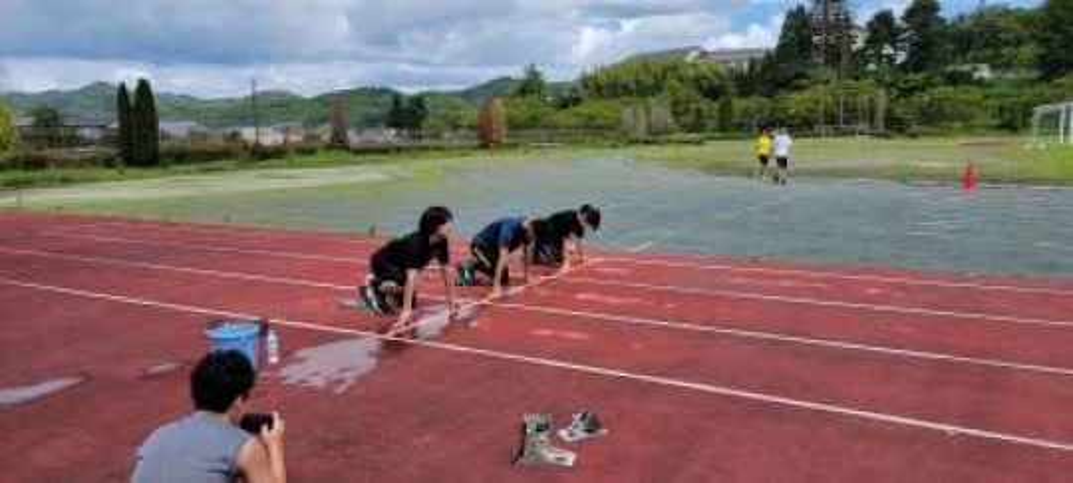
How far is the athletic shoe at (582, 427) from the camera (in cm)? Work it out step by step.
Opposite edges: (556, 435), (604, 423)
True size across the line of sight ≈ 31.6 cm
Apparent size = √((604 - 556)² + (435 - 423)²) = 49 px
Focal length ≈ 1070 px
Depth = focal length × true size / apparent size = 1070 × 31.6 / 49 = 690.0 cm
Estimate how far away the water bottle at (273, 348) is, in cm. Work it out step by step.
Opposite edges: (272, 329), (272, 364)
True size across the line of sight ≈ 29.4 cm
Apparent size = 364 - 329 = 35 px
Depth = focal length × true size / apparent size = 1070 × 29.4 / 35 = 898.8 cm
